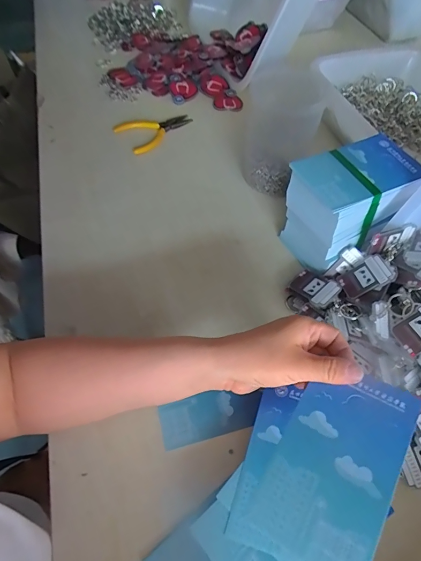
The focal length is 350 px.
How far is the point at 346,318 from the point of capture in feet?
1.252

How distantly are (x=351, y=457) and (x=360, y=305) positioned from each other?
0.608ft

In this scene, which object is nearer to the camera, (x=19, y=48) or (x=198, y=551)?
(x=198, y=551)

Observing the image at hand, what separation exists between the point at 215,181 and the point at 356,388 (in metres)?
0.348

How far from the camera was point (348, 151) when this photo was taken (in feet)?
1.320

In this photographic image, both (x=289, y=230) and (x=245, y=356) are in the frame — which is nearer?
(x=245, y=356)

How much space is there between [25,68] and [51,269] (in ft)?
1.669

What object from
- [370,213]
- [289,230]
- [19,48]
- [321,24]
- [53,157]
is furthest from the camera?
[19,48]

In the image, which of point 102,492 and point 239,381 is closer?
point 239,381

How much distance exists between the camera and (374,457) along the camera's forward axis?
23.8cm

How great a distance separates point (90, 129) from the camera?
1.901 feet

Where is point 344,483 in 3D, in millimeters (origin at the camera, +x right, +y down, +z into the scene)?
(91, 138, 231)

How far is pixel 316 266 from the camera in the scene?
42.2 cm

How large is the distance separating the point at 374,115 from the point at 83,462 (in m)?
0.653

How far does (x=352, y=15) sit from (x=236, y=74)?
401 mm

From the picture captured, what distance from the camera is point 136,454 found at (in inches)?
12.74

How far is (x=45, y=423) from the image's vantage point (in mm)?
306

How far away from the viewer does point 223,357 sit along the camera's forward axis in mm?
273

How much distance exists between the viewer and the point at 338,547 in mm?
211

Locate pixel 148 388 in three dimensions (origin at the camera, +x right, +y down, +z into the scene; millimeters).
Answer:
(-50, 89, 292)

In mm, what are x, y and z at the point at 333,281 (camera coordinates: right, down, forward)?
(144, 2, 405)

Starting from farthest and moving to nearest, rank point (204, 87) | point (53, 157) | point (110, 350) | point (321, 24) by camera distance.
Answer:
point (321, 24) > point (204, 87) > point (53, 157) > point (110, 350)

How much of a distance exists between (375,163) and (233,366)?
28.7 cm
